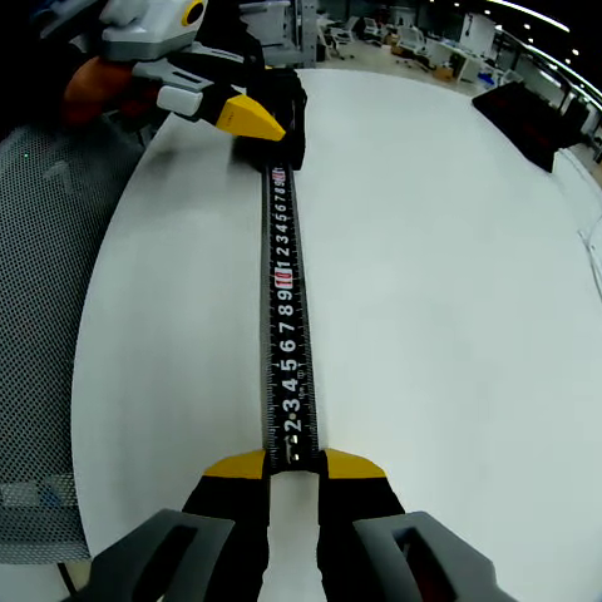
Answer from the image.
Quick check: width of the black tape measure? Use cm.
About 2.3 centimetres.
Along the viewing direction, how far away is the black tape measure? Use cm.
About 11.3 centimetres.
